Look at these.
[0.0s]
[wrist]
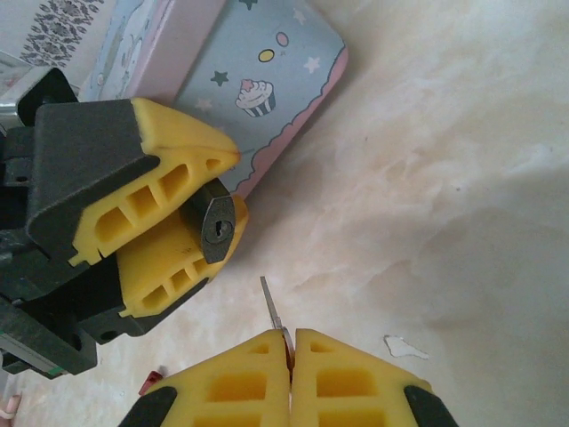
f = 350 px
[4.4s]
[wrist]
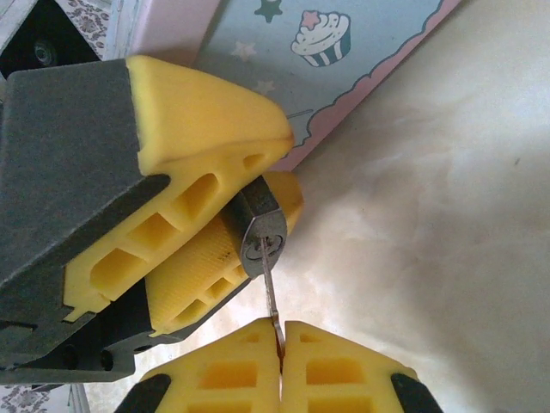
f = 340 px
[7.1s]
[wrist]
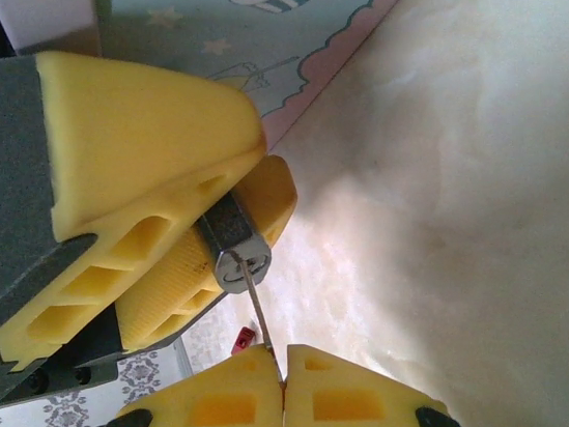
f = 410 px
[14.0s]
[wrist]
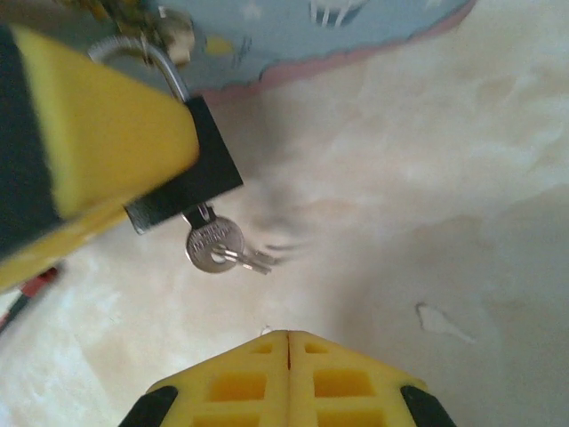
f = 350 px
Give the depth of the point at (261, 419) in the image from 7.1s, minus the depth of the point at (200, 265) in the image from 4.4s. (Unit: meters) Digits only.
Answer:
-0.035
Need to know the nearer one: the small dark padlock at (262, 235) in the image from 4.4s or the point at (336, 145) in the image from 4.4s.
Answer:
small dark padlock at (262, 235) in the image from 4.4s
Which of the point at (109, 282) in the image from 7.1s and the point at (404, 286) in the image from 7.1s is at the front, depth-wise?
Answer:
point at (109, 282) in the image from 7.1s
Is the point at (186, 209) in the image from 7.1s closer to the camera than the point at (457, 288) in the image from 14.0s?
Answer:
Yes.
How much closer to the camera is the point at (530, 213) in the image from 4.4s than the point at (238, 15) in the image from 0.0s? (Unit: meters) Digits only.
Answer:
0.055
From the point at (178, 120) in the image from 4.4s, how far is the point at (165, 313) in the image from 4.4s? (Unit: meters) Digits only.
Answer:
0.055
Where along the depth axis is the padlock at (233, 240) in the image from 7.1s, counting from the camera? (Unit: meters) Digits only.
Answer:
0.091
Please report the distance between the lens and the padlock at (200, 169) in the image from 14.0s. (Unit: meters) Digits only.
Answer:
0.098
